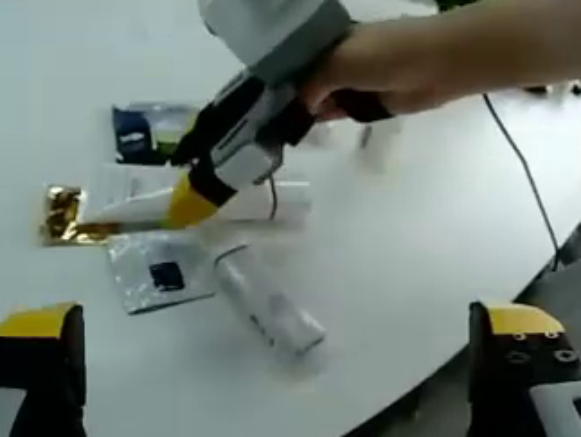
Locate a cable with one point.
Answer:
(517, 150)

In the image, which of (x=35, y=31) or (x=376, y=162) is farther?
(x=35, y=31)

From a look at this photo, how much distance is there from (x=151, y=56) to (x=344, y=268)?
1.323ft

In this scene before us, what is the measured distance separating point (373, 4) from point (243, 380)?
4.166ft

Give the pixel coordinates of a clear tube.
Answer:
(267,310)

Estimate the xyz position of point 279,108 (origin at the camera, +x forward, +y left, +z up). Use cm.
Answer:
(20.4, 0.6, 6.0)

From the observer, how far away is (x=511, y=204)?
1.418ft

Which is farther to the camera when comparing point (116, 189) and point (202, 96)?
point (202, 96)

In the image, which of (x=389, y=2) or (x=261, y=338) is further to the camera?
(x=389, y=2)

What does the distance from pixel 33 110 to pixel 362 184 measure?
0.366m

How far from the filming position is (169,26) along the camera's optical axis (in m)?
0.580

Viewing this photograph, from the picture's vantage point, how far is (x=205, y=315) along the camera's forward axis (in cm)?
24.4

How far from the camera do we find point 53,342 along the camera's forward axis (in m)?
0.080

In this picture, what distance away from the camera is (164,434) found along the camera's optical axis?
0.181 m

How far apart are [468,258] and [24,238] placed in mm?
386

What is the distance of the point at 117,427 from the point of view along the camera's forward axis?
175 mm

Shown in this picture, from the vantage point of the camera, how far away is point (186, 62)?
1.609ft

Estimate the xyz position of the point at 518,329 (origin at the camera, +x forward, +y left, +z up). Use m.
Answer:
(0.091, -0.064, -0.034)

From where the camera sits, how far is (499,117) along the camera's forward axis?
64.0 centimetres
